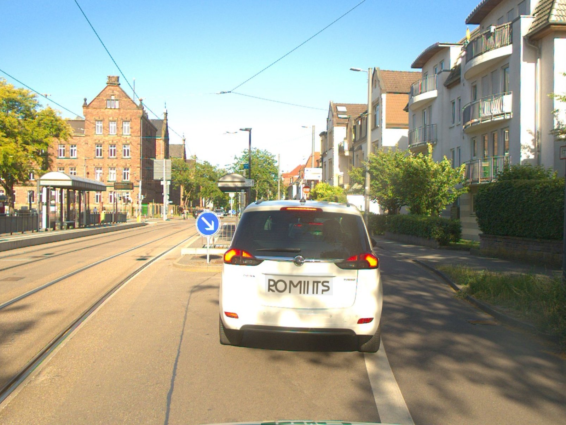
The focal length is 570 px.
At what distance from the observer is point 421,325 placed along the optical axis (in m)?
8.04

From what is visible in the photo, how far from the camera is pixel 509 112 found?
85.8 ft

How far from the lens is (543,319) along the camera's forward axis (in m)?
7.89

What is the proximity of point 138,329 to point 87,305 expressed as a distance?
2.13 metres

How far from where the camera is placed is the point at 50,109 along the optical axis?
2189 inches

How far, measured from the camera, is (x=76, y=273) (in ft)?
45.5

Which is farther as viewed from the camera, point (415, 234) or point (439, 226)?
point (415, 234)

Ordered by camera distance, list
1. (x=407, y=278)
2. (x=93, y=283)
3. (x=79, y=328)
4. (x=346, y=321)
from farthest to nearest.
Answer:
(x=407, y=278) > (x=93, y=283) > (x=79, y=328) > (x=346, y=321)

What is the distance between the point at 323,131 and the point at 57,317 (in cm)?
6857

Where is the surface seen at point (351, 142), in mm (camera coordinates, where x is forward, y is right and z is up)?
(66420, 7953, 7741)

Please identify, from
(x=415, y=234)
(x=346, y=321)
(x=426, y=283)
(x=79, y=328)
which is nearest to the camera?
(x=346, y=321)

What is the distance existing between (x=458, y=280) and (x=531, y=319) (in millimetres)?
4553

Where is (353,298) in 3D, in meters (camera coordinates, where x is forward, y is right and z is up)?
(5.85, 0.72, -0.84)

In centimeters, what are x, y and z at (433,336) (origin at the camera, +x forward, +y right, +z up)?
(731, 192, -150)

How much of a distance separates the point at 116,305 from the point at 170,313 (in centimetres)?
127

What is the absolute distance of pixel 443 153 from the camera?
34697 millimetres

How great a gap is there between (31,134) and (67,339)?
177 feet

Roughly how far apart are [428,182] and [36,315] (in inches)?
893

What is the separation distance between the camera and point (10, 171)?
51192 mm

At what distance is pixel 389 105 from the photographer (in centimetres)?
5002

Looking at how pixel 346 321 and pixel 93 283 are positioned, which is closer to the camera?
pixel 346 321

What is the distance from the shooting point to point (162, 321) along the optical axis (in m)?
7.77

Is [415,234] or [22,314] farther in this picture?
[415,234]
